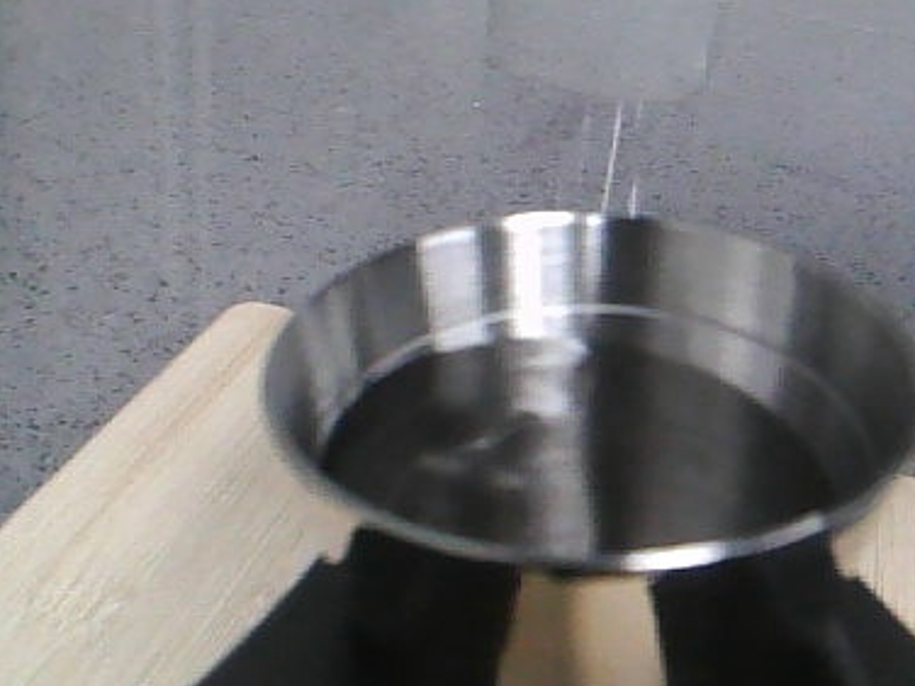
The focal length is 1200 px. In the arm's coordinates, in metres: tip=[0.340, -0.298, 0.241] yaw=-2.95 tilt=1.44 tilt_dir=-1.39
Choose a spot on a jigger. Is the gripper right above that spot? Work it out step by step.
Jigger: at (594, 439)
Spot straight below the gripper: (578, 581)
Gap right in the picture ~ 0.000 m
Gap up in the picture ~ -0.002 m
Picture right, in the arm's axes = (cos(yaw), sin(yaw)) = (cos(-2.95), sin(-2.95)) = (-0.982, -0.190)
Picture up, in the arm's axes = (-sin(yaw), cos(yaw)) = (0.190, -0.982)
Move = gap right * picture right + gap up * picture up = 0.000 * (-0.982, -0.190) + (-0.002) * (0.190, -0.982) = (0.000, 0.002) m
Goal = tip + move = (0.340, -0.298) + (0.000, 0.002) = (0.340, -0.296) m
Length of the move = sqrt(0.000**2 + 0.002**2) = 0.002 m
Lined up (within 0.02 m)? 0.002 < 0.02, so yes
